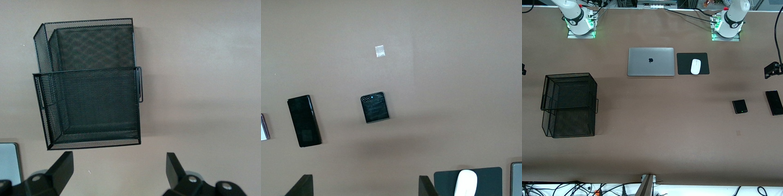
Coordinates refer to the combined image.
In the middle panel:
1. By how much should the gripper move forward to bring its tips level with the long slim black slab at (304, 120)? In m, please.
0.392
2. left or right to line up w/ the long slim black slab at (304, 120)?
left
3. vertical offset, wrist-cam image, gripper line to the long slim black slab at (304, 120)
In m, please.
up: 0.002
